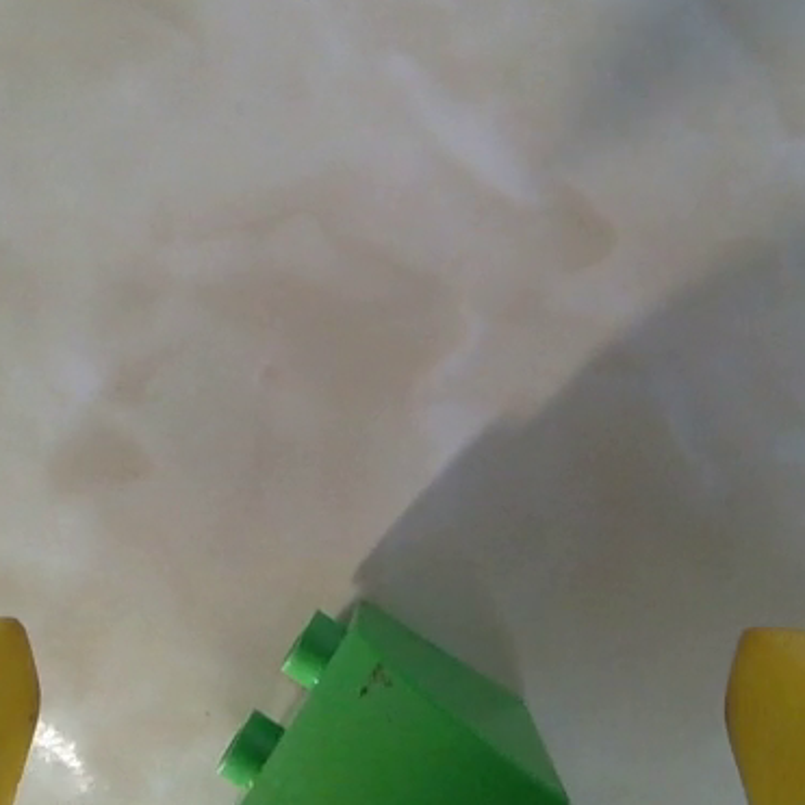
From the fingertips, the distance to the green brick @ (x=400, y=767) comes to 1.2 cm.
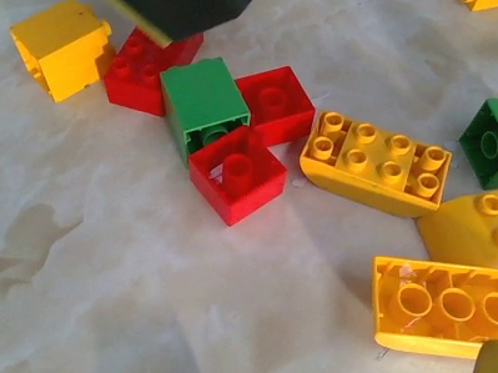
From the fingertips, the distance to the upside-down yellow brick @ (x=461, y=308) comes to 12.9 cm.
